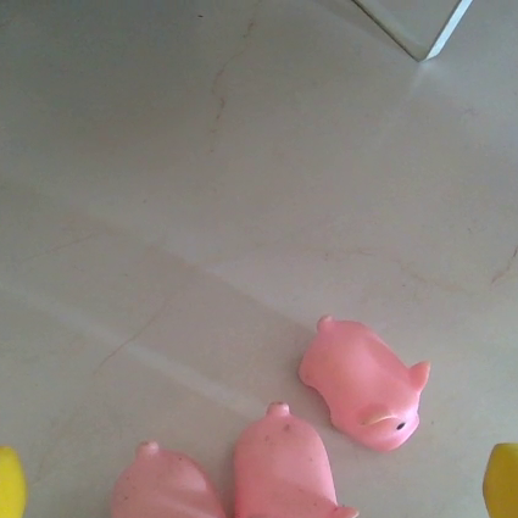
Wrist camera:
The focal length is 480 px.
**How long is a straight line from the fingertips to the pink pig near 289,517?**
Measured from the fingertips, the pink pig near 289,517 is 4.7 centimeters away.

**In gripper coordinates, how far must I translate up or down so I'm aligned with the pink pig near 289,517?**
In the end effector's frame, the vertical correction needed to align with the pink pig near 289,517 is 4.1 centimeters down.

